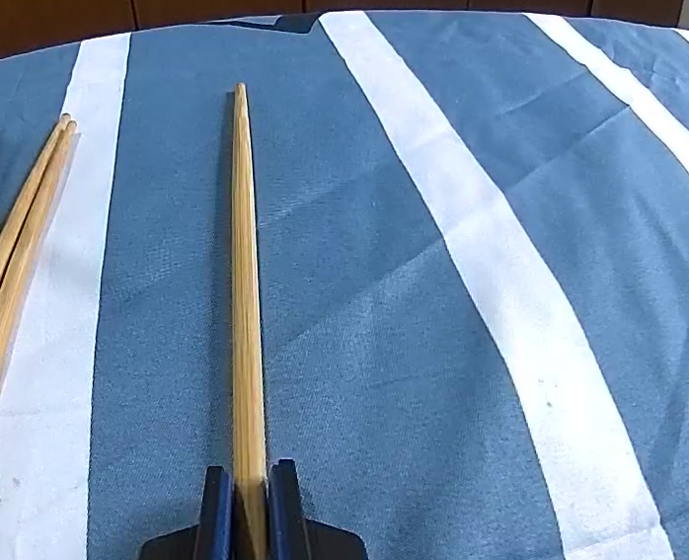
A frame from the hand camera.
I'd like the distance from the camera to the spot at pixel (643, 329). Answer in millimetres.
~163 millimetres
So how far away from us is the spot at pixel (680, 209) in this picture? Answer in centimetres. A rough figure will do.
~21 centimetres
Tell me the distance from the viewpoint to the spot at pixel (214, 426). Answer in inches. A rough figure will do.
~5 inches
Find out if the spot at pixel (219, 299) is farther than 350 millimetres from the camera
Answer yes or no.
no
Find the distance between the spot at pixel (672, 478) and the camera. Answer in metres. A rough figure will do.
~0.13 metres
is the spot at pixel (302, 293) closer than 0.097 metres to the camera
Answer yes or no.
no
